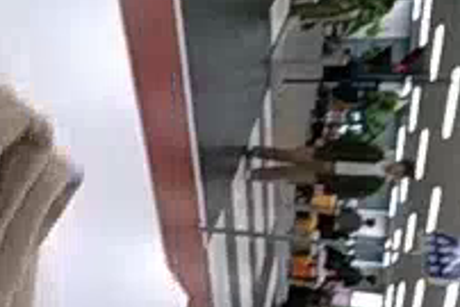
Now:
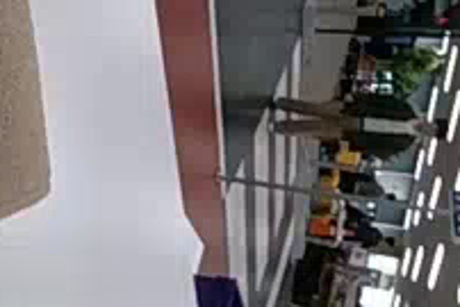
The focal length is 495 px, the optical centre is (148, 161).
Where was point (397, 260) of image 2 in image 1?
[380, 297]
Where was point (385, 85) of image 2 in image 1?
[355, 126]
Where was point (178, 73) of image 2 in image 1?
[156, 133]
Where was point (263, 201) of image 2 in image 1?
[244, 249]
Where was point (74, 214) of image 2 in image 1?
[86, 303]
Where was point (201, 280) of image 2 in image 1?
out of view
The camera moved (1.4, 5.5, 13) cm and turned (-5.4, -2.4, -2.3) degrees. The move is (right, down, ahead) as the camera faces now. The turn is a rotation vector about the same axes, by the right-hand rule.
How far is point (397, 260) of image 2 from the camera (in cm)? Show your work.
Same point in image 1: (380, 297)
Lens distortion: small
Without the rotation = (380, 297) rotated by (5.4, 2.4, 2.3) degrees = (396, 260)
Disparity in x = 396 - 397 = -1 px, too small to triangulate
Depth: about 1016.3 cm
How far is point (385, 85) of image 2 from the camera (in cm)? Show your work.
Same point in image 1: (355, 126)
Lens distortion: small
Without the rotation = (355, 126) rotated by (5.4, 2.4, 2.3) degrees = (384, 87)
Disparity in y = 87 - 85 = 2 px, too small to triangulate
Depth: about 1136.7 cm
